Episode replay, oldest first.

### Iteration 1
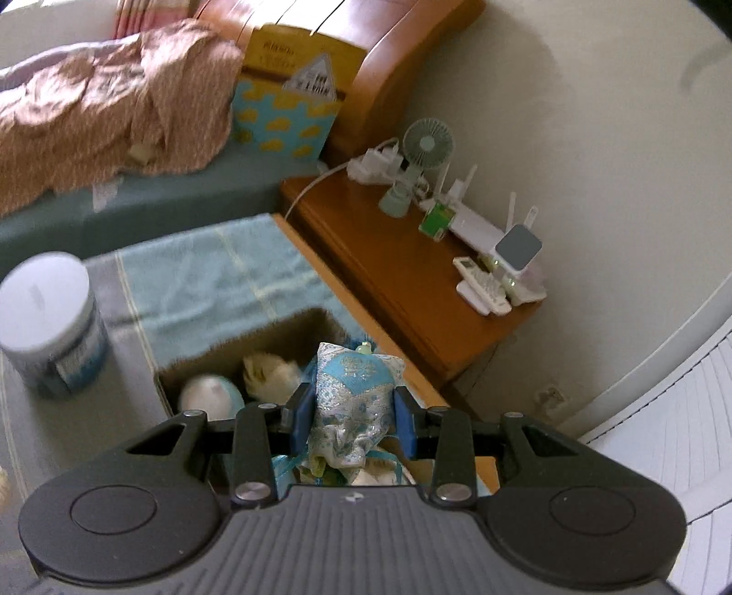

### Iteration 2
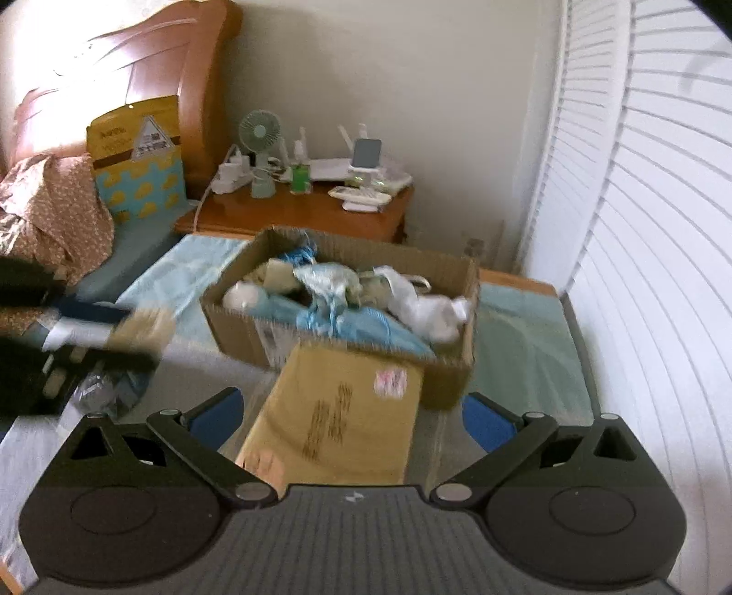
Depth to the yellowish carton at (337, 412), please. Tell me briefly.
About 20.0 centimetres from the camera.
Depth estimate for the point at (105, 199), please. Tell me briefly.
Somewhere near 65.2 centimetres.
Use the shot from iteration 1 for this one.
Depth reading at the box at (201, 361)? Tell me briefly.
Estimated at 20.2 centimetres.
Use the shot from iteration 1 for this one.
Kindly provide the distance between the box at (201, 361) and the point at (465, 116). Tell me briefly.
Roughly 80.0 centimetres.
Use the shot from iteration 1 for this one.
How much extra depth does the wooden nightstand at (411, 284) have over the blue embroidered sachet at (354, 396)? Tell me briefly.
Just about 41.9 centimetres.
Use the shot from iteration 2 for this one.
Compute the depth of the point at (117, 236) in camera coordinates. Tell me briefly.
That's 67.4 centimetres.
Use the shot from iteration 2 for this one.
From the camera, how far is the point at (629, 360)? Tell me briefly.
24.0 centimetres from the camera.
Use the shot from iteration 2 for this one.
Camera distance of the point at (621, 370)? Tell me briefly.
The camera is 25.0 centimetres from the point at (621, 370).
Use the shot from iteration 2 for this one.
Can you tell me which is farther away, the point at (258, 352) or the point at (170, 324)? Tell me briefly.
That's the point at (258, 352).
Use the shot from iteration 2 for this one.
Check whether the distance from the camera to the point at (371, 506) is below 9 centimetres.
Yes.
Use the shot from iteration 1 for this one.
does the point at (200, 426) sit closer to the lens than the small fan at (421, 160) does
Yes.
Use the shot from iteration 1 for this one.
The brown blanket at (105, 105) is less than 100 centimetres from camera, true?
Yes.
